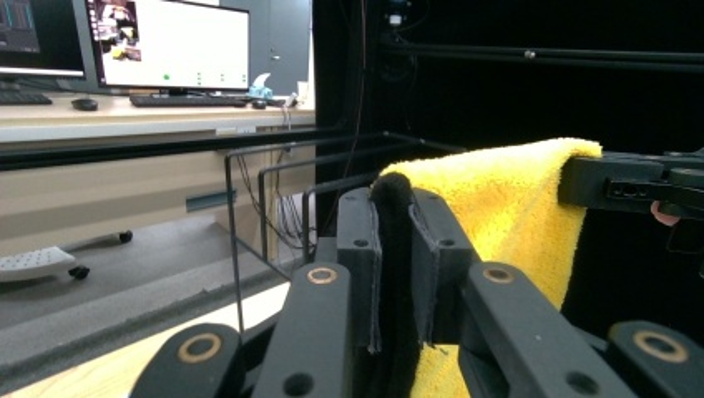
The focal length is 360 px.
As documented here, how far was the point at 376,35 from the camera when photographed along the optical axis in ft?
4.429

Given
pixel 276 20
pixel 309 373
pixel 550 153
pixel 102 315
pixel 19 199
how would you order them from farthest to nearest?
pixel 276 20
pixel 102 315
pixel 19 199
pixel 550 153
pixel 309 373

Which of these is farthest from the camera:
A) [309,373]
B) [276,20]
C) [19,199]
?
[276,20]

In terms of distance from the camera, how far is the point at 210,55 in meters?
1.557

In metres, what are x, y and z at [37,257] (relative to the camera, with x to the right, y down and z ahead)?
(-1.267, 0.241, 1.441)

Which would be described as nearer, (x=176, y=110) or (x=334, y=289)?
(x=334, y=289)

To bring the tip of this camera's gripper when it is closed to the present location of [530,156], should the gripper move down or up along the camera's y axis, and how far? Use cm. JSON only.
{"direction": "up", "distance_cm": 2.6}

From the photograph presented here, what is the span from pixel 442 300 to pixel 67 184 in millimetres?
1401

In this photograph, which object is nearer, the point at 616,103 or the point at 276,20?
the point at 616,103

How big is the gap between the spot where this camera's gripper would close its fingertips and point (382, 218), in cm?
1.5

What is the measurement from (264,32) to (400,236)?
4.523 metres

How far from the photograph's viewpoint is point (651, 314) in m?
0.976

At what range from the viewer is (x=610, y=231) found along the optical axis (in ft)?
3.253

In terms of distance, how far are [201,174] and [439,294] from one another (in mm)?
1471

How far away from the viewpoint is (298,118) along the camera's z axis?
1.620 metres

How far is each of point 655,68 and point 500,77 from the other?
1.268ft

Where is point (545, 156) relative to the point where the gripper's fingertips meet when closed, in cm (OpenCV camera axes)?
(8.0, -2.6, 5.4)

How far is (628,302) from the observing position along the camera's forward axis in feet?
3.309

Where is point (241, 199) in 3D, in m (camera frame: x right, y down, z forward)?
(-0.475, 0.006, 1.566)

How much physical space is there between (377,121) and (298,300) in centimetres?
147.2

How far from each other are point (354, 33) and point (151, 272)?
4.370ft

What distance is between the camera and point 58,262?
1445 millimetres

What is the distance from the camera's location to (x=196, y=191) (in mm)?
1419

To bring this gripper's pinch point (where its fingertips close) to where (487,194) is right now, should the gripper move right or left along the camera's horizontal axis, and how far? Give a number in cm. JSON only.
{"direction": "right", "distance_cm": 3.8}

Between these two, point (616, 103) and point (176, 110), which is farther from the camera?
point (176, 110)

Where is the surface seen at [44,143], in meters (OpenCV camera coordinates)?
(-0.885, -0.159, 1.028)

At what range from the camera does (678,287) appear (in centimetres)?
92.0
